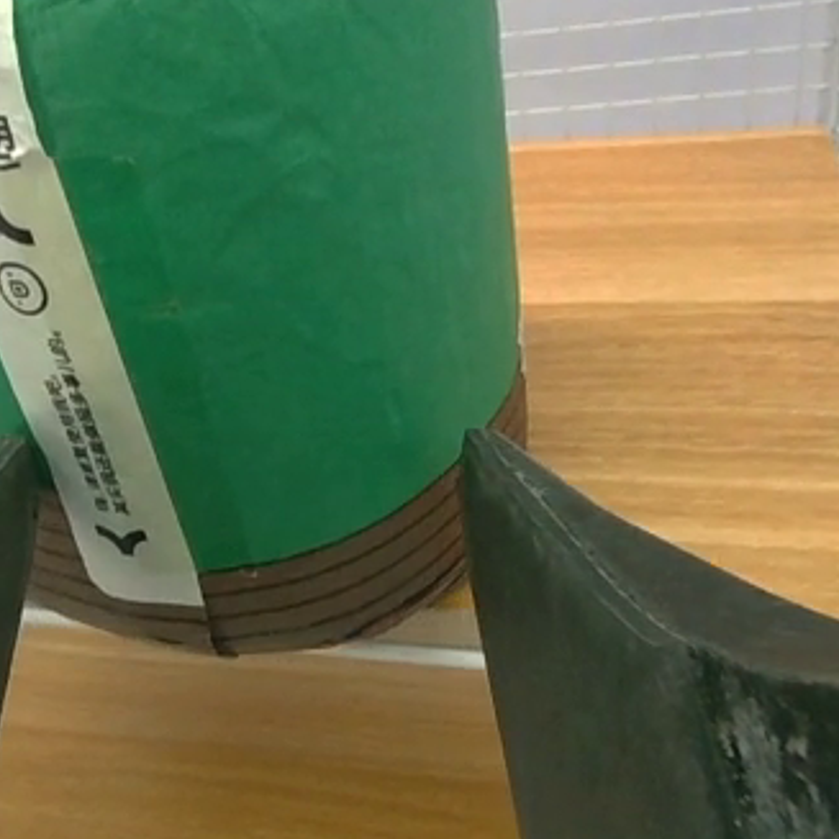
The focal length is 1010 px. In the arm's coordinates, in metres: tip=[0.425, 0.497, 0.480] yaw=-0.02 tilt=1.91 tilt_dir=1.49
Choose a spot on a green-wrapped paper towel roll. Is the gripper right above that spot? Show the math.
Green-wrapped paper towel roll: at (206, 139)
Going straight down, the gripper lands at: (245, 459)
Offset right in the image ≈ 0.007 m, ignoring height (the point only appears left of the landing spot because of the viewpoint)
Offset up in the image ≈ -0.011 m, ignoring height (the point only appears above the landing spot because of the viewpoint)
Image right, in the arm's axes = (cos(yaw), sin(yaw)) = (cos(-0.02), sin(-0.02)) = (1.000, -0.020)
Image up, in the arm's axes = (-sin(yaw), cos(yaw)) = (0.020, 1.000)
Move = offset right * image right + offset up * image up = 0.007 * (1.000, -0.020) + (-0.011) * (0.020, 1.000) = (0.007, -0.011) m
Target = tip + move = (0.425, 0.497) + (0.007, -0.011) = (0.432, 0.486) m
Length of the move = sqrt(0.007^2 + (-0.011)^2) = 0.013 m
Lined up (within 0.02 m)? 0.013 < 0.02, so yes
